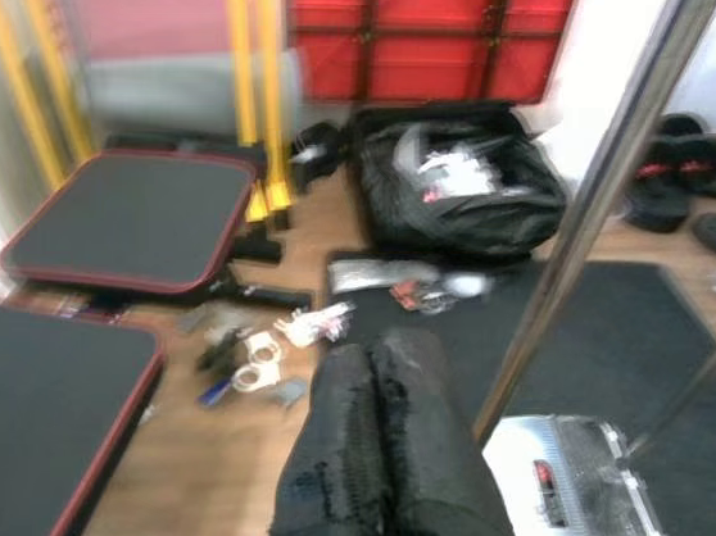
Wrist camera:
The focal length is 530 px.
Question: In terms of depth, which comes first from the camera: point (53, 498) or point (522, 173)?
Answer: point (53, 498)

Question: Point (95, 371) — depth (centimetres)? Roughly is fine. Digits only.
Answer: 49

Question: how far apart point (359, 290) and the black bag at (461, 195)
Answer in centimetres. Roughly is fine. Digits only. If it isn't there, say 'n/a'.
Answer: 31

